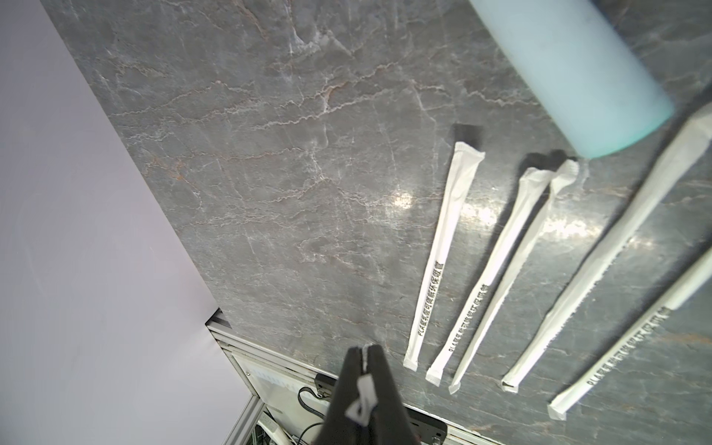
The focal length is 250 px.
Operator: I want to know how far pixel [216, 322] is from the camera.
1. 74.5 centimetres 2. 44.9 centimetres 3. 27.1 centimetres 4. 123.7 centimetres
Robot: 2. 44.9 centimetres
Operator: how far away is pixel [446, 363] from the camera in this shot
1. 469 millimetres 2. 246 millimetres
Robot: 2. 246 millimetres
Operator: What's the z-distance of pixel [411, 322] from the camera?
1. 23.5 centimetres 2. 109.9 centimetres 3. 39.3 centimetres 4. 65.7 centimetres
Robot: 1. 23.5 centimetres
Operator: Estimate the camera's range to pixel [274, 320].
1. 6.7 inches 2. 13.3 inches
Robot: 2. 13.3 inches
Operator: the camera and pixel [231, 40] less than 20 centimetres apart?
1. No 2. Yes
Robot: 2. Yes
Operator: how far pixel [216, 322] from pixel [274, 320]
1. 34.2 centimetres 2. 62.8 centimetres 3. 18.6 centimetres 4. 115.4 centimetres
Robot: 3. 18.6 centimetres
